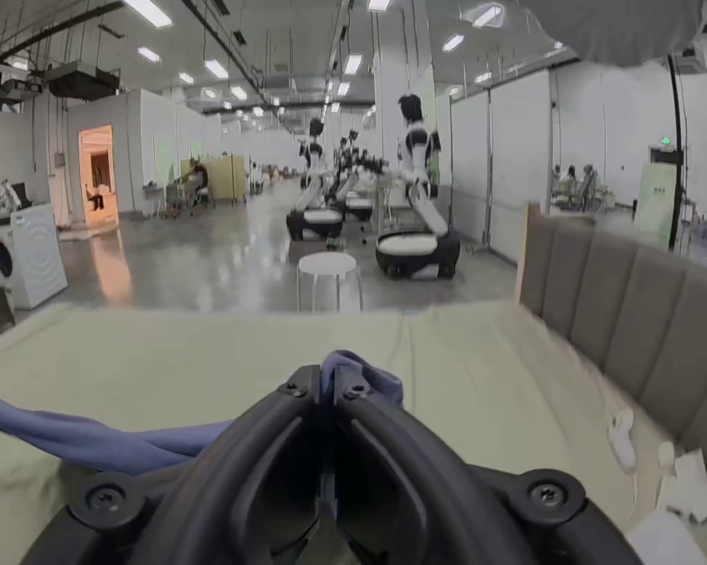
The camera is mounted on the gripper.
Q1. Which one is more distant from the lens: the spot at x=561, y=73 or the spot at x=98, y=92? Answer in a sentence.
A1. In this photo, of the spot at x=561, y=73 and the spot at x=98, y=92, the more distant one is the spot at x=561, y=73.

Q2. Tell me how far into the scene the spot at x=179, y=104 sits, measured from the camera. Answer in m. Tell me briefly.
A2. The camera is separated from the spot at x=179, y=104 by 6.32m.

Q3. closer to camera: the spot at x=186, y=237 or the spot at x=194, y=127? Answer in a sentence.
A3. Of the spot at x=186, y=237 and the spot at x=194, y=127, the shallower in depth is the spot at x=186, y=237.

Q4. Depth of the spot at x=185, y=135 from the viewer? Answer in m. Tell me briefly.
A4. The spot at x=185, y=135 is at a depth of 6.64m.

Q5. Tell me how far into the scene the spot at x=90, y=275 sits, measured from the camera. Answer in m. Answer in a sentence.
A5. Looking through the camera, the spot at x=90, y=275 is about 2.68m away.

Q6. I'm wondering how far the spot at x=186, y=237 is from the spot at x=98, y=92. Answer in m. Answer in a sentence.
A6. distance from the spot at x=98, y=92 to the spot at x=186, y=237 is roughly 4.60m

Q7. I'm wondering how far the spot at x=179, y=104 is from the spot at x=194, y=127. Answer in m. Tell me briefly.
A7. Straight-line distance, the spot at x=194, y=127 to the spot at x=179, y=104: 0.80m.

